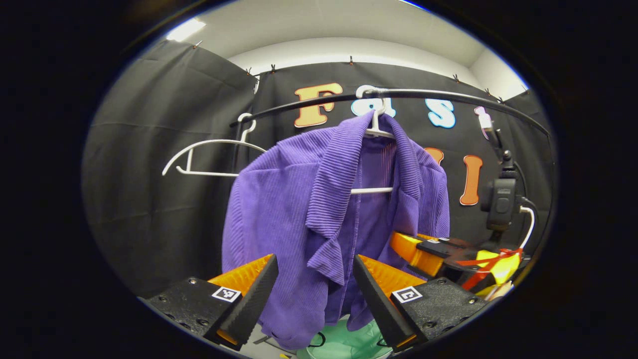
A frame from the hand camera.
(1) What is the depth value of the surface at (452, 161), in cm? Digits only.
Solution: 54.4
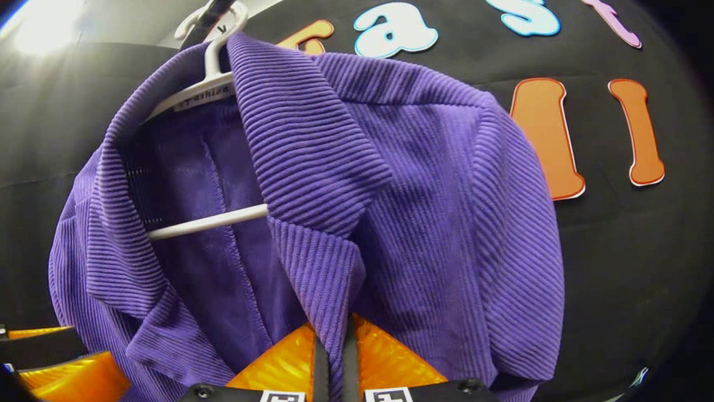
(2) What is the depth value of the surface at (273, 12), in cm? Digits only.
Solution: 69.9
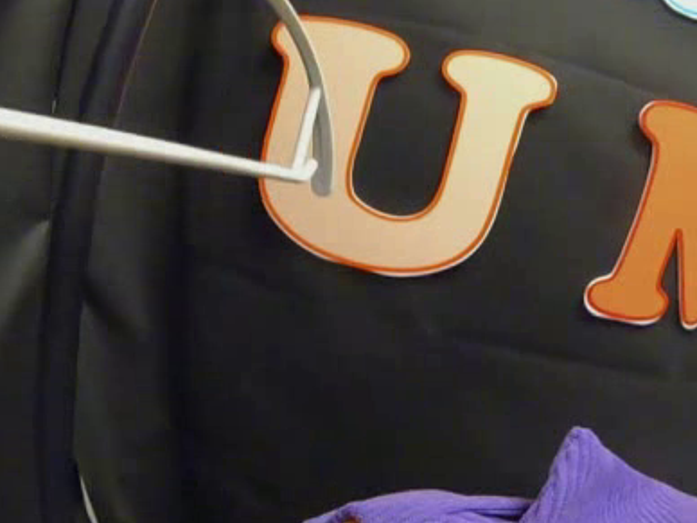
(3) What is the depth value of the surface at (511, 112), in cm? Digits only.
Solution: 57.5
